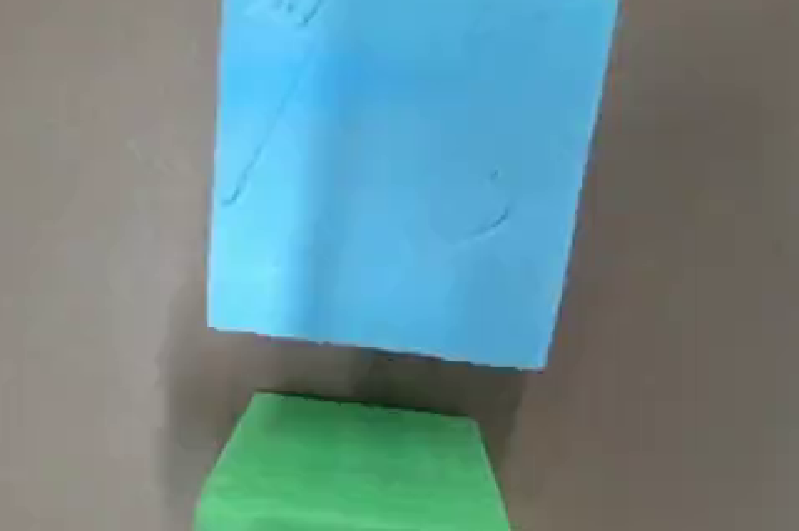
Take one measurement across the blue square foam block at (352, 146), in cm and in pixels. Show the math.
Real span ≈ 5.9 cm
Edges: (215, 128), (581, 178)
Span in pixels = √((581 − 215)² + (178 − 128)²) = 369 px
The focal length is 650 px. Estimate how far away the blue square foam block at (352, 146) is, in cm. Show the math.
Distance = focal length × real span ÷ span in pixels = 650 × 5.9 ÷ 369 = 10.4 cm
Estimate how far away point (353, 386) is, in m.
0.174
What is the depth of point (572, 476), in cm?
18.3
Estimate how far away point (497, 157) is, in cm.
10.4
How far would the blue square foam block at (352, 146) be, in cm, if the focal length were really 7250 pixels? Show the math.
Distance = focal length × real span ÷ span in pixels = 7250 × 5.9 ÷ 369 = 115.9 cm
